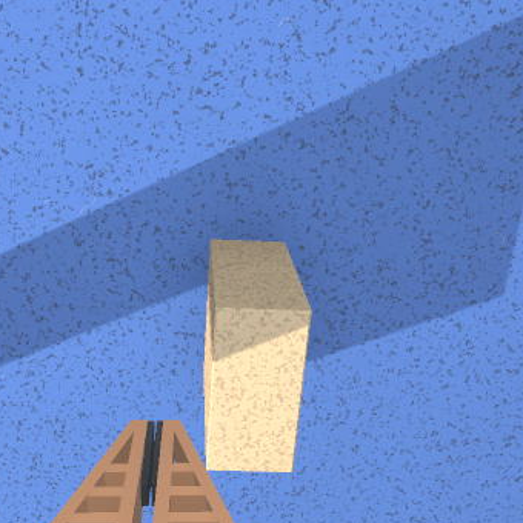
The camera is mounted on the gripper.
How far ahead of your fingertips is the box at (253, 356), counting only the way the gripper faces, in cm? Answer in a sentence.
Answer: The along-axis distance from the fingertips to the box at (253, 356) works out to 8.0 cm.
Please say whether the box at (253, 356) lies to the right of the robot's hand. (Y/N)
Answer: Y.
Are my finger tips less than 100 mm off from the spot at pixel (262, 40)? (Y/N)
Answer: N.
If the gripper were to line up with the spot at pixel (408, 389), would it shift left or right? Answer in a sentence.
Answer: From the hand's current position, the spot at pixel (408, 389) is to the right.
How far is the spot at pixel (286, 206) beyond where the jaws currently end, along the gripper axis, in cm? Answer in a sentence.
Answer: Along where the gripper points, the separation between its tips and the spot at pixel (286, 206) is 16.0 cm.
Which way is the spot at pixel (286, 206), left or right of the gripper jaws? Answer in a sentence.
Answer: The lateral correction needed for the spot at pixel (286, 206) is to the right.
